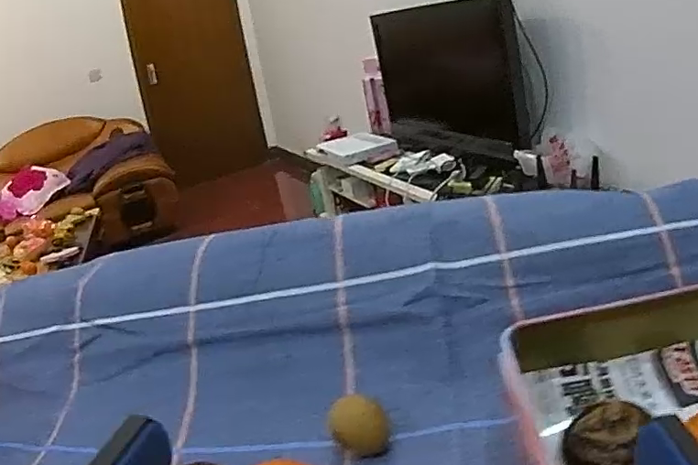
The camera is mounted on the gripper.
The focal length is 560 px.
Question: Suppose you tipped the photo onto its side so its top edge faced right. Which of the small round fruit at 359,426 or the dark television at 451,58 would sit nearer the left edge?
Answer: The small round fruit.

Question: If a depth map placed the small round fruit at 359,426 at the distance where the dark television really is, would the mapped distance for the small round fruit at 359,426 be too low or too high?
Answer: Too high.

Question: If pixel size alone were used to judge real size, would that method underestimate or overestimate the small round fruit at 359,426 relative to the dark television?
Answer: Overestimate.

